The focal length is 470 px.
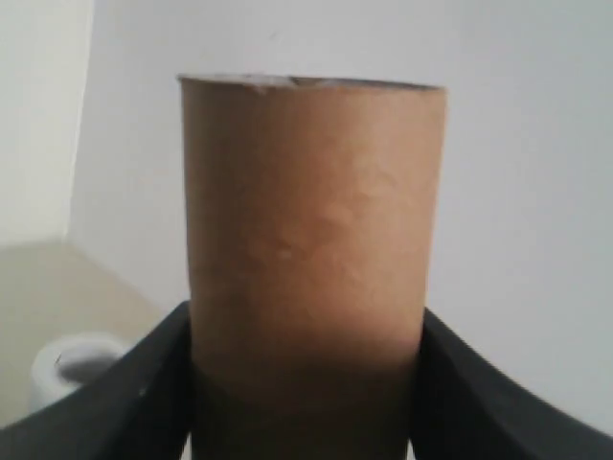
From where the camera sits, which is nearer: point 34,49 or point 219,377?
point 219,377

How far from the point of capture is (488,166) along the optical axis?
485 mm

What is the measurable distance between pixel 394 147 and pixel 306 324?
0.033 metres

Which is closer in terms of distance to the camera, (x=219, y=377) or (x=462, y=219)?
(x=219, y=377)

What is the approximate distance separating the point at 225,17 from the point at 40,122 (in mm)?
382

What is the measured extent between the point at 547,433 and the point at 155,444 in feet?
0.202

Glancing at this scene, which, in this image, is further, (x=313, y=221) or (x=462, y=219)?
(x=462, y=219)

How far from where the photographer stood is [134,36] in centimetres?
74.7

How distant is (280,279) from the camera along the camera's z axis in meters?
0.078

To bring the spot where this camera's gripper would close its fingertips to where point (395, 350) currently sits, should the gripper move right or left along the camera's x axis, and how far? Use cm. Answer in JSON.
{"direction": "right", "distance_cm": 1.8}

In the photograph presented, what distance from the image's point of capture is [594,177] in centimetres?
43.7

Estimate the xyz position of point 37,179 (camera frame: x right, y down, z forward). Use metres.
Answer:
(-0.469, -0.053, 0.836)

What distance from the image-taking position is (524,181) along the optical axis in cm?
46.9

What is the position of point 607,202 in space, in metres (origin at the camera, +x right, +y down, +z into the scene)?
(0.275, -0.007, 0.434)

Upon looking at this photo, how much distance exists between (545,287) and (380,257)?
0.457 meters

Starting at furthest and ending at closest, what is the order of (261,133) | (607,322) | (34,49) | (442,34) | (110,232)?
(110,232), (34,49), (442,34), (607,322), (261,133)

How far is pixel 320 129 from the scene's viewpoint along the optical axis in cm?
7.0

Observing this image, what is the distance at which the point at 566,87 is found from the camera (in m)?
0.440

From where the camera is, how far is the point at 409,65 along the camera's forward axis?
51.8 centimetres

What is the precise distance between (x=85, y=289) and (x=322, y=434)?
829mm

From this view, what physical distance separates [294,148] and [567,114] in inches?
17.77

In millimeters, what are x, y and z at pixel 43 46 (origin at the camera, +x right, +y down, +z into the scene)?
(-412, -257, 751)

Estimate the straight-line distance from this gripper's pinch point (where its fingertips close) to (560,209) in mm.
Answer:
416

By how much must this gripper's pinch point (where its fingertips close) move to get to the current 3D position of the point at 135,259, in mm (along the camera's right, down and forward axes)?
(-296, 54, 708)

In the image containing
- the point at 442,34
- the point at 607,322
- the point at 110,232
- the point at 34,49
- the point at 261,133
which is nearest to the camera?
the point at 261,133

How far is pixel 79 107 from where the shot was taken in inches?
32.98

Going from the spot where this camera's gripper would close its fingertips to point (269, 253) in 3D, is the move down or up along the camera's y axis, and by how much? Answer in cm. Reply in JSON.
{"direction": "up", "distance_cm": 2.5}
